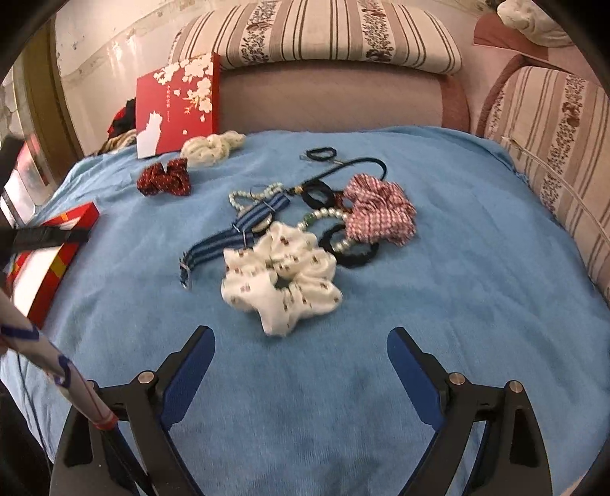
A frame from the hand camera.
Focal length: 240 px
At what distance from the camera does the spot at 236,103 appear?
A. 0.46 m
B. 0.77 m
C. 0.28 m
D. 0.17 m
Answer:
A
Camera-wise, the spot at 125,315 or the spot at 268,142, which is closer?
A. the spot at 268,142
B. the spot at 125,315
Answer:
B
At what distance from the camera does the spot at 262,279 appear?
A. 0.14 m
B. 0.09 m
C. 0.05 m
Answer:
A
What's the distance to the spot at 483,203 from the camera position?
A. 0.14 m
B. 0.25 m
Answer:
B
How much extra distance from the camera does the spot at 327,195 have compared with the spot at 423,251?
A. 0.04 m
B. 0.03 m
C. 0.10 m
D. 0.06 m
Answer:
D
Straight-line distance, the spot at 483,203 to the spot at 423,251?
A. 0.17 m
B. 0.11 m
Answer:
A
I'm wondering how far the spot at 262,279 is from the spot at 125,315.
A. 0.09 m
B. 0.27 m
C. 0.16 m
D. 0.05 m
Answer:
C
